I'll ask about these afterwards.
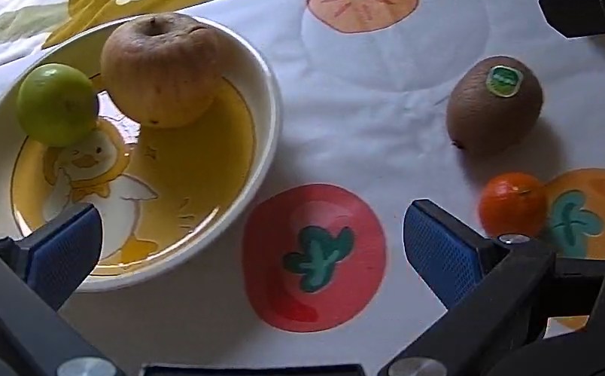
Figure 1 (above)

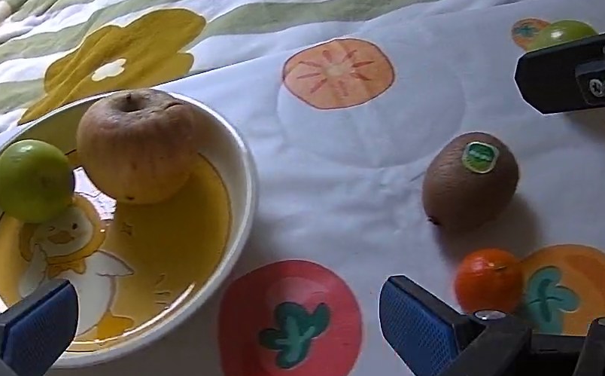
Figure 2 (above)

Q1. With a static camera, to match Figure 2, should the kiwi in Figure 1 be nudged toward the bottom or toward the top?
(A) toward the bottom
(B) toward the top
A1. A

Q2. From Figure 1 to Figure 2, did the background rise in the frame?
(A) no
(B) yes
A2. A

